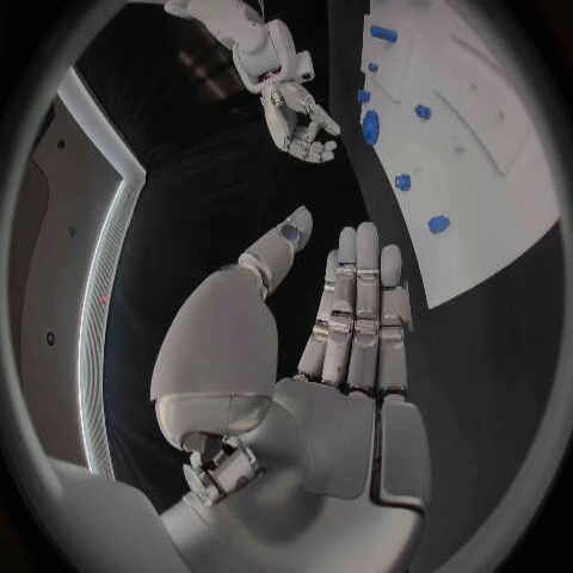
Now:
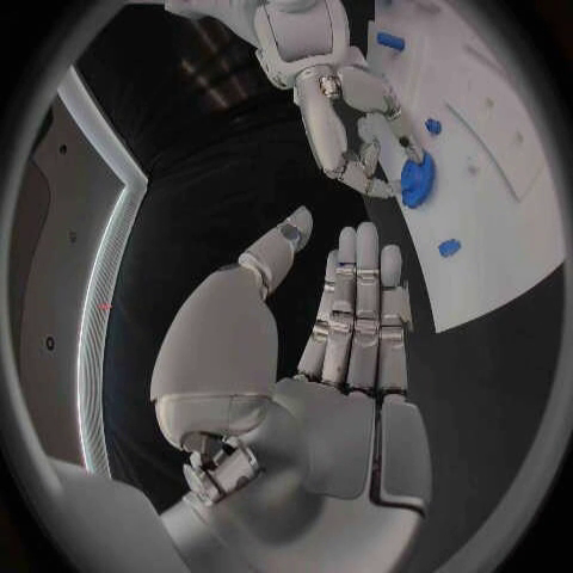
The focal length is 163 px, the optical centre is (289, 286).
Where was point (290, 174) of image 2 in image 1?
[288, 164]
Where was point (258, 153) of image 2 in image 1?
[256, 143]
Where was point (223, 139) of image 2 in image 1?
[222, 130]
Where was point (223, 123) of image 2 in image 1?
[222, 114]
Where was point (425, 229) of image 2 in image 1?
[416, 209]
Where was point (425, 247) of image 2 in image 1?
[416, 225]
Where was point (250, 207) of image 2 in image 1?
[248, 196]
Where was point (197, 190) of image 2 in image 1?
[196, 181]
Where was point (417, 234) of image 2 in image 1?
[408, 214]
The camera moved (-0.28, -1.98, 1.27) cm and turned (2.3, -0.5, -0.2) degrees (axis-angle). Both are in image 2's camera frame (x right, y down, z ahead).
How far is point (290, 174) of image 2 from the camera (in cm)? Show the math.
Match in image 1: (288, 164)
Lens distortion: too large to triangulate
Depth ≈ 87.8 cm
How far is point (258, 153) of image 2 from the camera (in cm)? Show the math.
Match in image 1: (256, 143)
Lens distortion: too large to triangulate
Depth ≈ 100.0 cm
